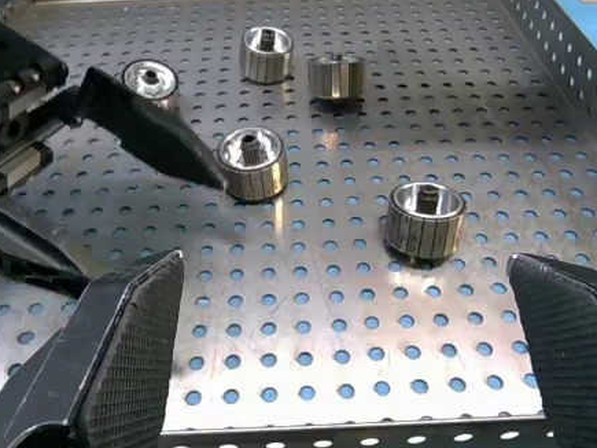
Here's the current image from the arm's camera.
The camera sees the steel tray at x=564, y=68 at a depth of 35 centimetres.
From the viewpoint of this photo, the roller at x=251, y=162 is 29 centimetres away.
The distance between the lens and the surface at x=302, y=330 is 23 centimetres.
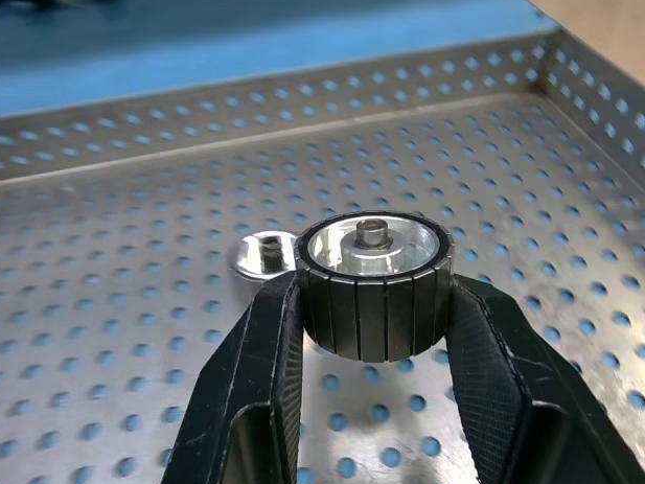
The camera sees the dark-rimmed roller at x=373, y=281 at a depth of 8 centimetres.
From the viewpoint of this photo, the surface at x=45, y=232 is 22 centimetres away.
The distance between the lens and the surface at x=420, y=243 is 10 centimetres.
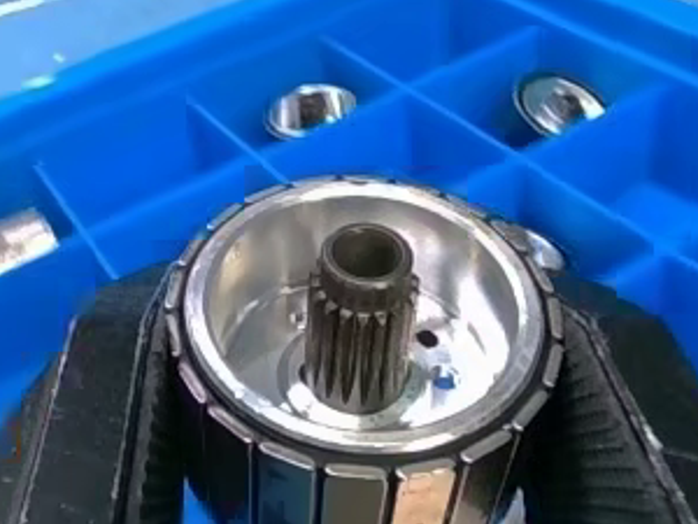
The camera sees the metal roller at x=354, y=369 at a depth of 8 centimetres.
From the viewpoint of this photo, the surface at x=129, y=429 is 7 centimetres away.
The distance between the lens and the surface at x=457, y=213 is 9 centimetres.
